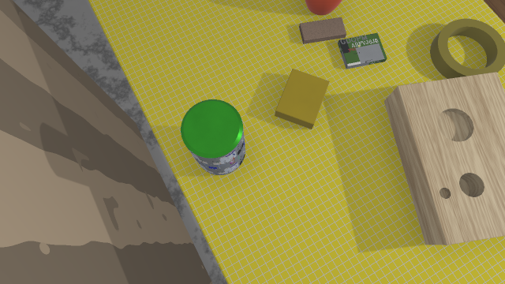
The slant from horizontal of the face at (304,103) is 0 deg.
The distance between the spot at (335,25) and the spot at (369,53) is 72 mm.
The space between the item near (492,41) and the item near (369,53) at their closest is 76 mm.
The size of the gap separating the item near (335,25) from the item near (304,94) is 61 mm.
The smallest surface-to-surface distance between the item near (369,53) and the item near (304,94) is 46 mm.
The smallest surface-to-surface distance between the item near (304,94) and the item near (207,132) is 62 mm.
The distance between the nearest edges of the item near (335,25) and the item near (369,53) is 8 mm.
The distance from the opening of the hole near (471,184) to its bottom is 30 mm.
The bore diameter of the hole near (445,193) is 14 mm.
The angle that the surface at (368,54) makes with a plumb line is 90 deg.
